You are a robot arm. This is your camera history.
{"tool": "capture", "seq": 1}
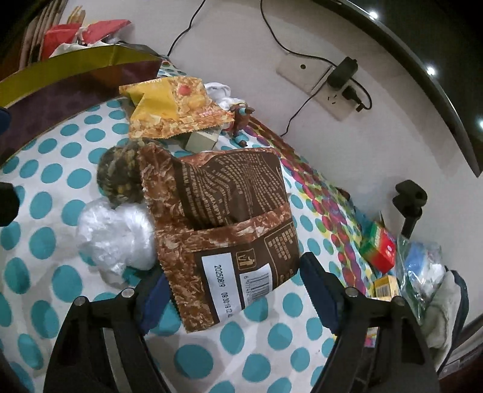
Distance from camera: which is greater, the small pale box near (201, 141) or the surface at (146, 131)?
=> the small pale box near (201, 141)
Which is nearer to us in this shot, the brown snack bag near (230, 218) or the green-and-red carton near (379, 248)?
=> the brown snack bag
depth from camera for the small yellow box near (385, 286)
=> 21 centimeters
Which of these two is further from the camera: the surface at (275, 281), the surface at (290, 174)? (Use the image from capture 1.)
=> the surface at (290, 174)
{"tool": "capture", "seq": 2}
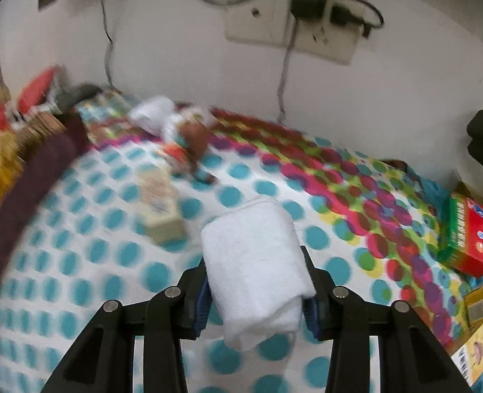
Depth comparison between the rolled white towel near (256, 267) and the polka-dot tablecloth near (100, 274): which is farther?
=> the polka-dot tablecloth
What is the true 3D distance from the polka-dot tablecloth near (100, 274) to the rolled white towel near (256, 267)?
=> 15 centimeters
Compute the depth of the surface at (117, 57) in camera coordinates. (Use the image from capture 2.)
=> 33 centimeters
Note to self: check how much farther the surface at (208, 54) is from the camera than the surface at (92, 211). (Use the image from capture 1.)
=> 26 centimeters
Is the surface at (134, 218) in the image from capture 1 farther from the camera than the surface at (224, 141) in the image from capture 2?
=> no
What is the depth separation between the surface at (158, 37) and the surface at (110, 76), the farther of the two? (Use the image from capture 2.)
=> 10 centimeters
